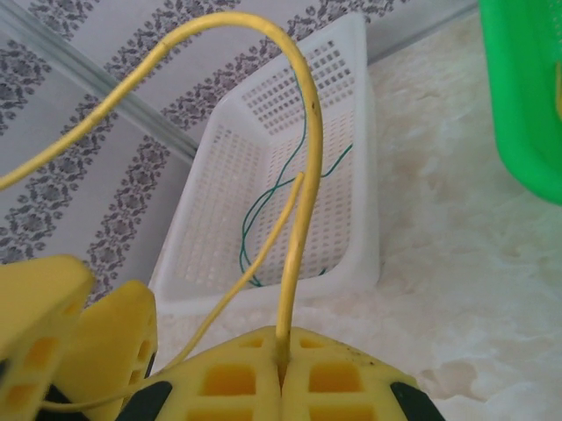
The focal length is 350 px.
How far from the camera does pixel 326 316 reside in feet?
1.155

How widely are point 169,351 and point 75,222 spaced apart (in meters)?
0.303

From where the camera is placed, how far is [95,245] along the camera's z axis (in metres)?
0.632

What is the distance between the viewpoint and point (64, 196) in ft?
2.000

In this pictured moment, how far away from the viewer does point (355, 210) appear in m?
0.255

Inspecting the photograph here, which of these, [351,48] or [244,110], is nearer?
[351,48]

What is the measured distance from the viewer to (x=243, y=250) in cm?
45.1

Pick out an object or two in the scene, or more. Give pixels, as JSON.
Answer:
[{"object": "thin yellow wire", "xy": [309, 167]}]

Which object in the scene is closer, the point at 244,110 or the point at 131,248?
the point at 244,110

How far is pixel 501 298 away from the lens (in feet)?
0.850

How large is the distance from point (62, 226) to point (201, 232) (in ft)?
1.051

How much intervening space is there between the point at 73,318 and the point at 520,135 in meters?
0.250

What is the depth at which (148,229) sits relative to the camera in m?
0.718

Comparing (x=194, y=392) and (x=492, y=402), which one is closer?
(x=194, y=392)

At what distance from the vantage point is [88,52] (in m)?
0.644

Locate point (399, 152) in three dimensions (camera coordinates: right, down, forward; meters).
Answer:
(0.136, -0.071, 0.393)

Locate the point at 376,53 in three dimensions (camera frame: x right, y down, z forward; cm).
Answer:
(14.9, -25.3, 53.9)

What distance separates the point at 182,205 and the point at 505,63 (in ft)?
1.189
